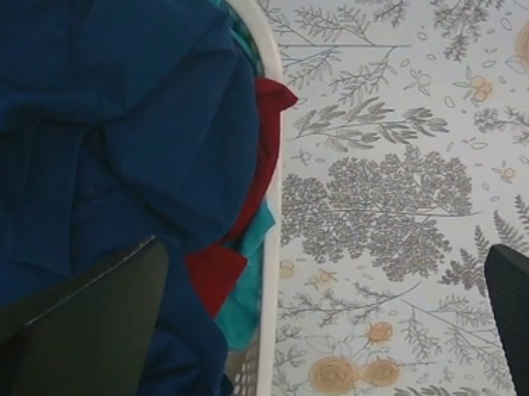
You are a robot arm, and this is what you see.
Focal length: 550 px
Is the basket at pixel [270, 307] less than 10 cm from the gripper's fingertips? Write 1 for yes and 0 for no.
0
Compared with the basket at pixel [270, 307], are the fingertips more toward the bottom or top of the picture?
top
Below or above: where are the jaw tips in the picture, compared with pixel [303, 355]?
above
